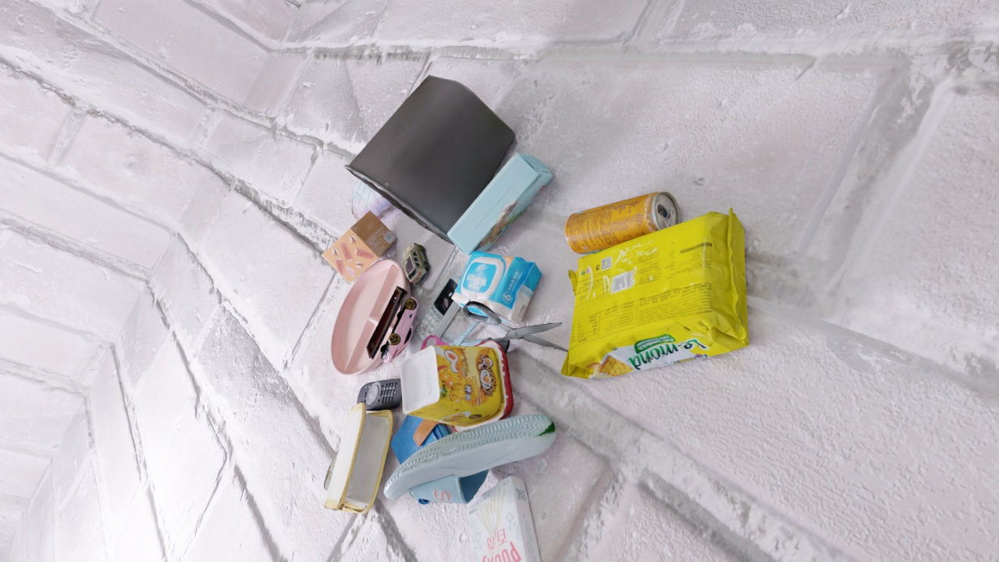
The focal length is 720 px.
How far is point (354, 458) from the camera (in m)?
1.124
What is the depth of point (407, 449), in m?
1.022
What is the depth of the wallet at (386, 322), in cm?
119.3
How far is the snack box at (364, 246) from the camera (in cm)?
137.4
